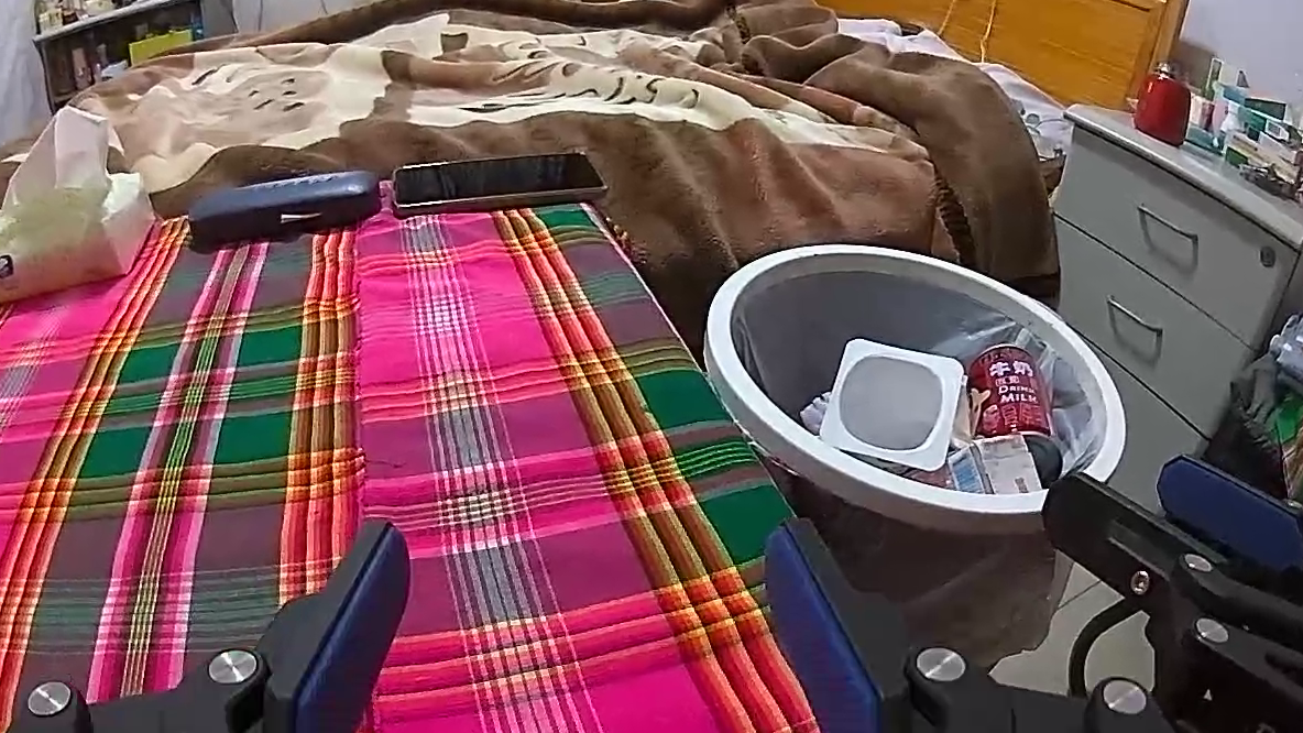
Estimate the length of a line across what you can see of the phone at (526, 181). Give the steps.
Actual size ≈ 15.6 cm
Endpoints: (393, 191), (600, 176)
Size in the image = sqrt((600 - 393)^2 + (191 - 176)^2) = 208 px
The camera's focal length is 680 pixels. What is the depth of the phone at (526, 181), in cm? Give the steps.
Distance from the camera = focal length * actual size / size in the image = 680 * 15.6 / 208 = 51.0 cm
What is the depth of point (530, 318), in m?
0.355
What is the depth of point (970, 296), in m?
0.398
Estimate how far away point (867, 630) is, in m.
0.082
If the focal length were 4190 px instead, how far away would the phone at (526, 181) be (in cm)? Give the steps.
Distance from the camera = focal length * actual size / size in the image = 4190 * 15.6 / 208 = 314.2 cm
